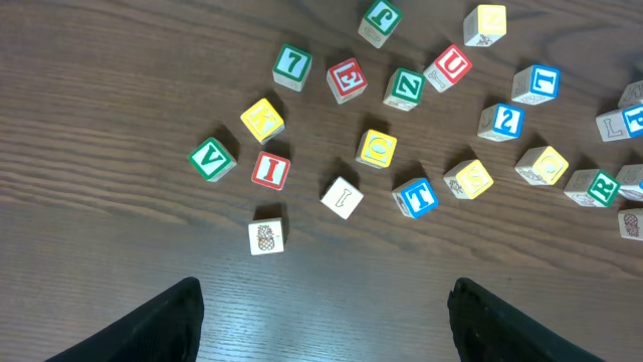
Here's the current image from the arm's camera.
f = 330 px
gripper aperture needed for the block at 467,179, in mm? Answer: Around 39 mm
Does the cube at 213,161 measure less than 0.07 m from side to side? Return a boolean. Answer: True
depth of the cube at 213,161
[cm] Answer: Around 30.2 cm
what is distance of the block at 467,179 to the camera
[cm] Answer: Around 32.3 cm
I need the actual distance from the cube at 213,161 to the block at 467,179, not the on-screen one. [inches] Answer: Around 9.7 in
